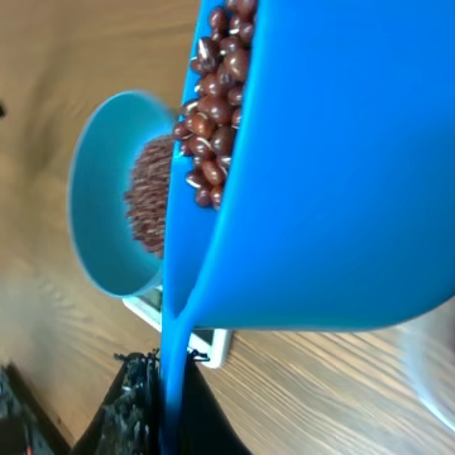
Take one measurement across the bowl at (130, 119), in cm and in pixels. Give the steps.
Real span ≈ 16.8 cm
Edges: (109, 294), (126, 92)
Span in the image = sqrt((126 - 109)^2 + (294 - 92)^2) = 203 px
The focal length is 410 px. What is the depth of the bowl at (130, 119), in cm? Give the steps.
Distance = focal length * real span / span in the image = 410 * 16.8 / 203 = 33.9 cm
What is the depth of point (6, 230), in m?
0.791
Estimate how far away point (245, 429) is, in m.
0.359
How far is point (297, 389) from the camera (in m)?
0.324
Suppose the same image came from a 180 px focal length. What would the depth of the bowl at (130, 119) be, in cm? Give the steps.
Distance = focal length * real span / span in the image = 180 * 16.8 / 203 = 14.9 cm
